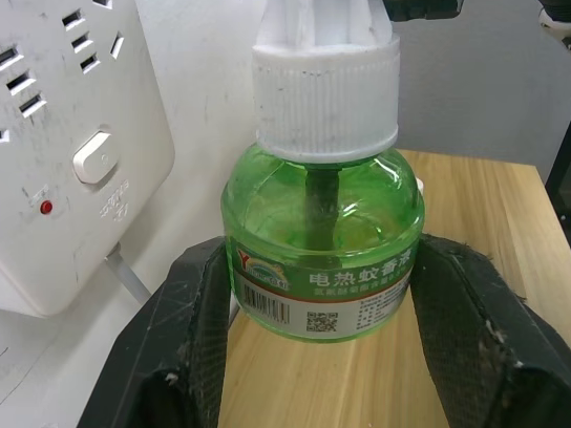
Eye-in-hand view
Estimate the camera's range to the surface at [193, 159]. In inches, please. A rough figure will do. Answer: 10 inches from the camera.
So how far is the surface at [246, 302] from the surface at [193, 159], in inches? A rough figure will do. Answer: The distance is about 7 inches.
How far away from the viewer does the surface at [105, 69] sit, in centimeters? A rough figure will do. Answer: Depth: 13 centimeters.
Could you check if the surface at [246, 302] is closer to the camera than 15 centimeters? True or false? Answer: true
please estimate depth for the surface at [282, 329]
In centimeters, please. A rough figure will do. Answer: The depth is 9 centimeters.
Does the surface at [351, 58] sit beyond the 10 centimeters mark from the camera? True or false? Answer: false
